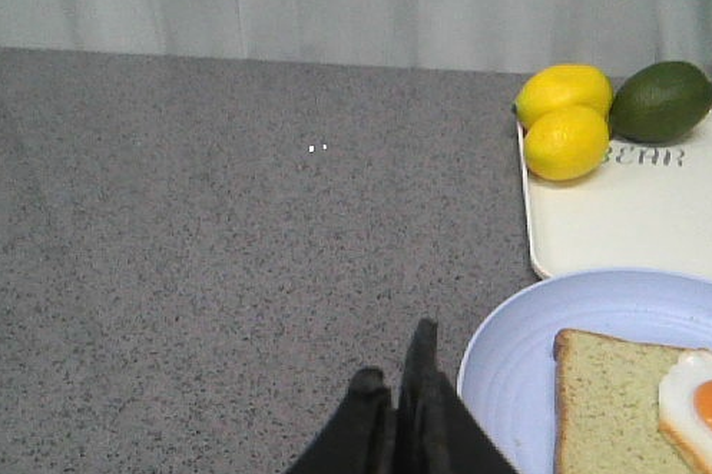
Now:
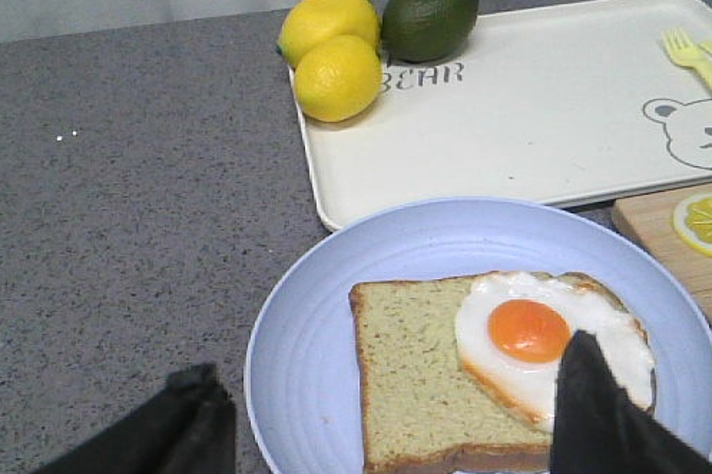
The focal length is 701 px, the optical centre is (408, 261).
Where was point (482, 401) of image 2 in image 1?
[677, 465]
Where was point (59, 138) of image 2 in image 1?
[311, 148]
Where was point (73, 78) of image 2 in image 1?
[328, 100]
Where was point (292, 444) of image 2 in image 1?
hidden
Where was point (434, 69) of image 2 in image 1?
[655, 151]
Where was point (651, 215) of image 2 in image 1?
out of view
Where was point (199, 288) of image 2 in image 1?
[415, 300]
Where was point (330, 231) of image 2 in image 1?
[539, 276]
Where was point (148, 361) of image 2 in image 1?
[365, 351]
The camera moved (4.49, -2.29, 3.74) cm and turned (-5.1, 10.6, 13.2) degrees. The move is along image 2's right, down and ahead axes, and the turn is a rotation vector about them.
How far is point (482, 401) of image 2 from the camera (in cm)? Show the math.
Same point in image 1: (677, 465)
Lens distortion: small
With the camera's turn undone = (677, 465) rotated by (5.1, -10.6, -13.2) degrees = (563, 343)
Shift in x = 563 - 482 = 81 px
Pixels from centre = 563 - 408 = 155 px
Depth = (focal length * move right - pixels from centre * move ahead) / shift = (701 * 4.49 - 155 * 3.74) / 81 = (3147.49 - 579.7) / 81 = 2567.79 / 81 = 31.7 cm
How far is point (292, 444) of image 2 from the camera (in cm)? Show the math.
Same point in image 1: hidden, so can't triangulate
Estimated depth: about 32.1 cm
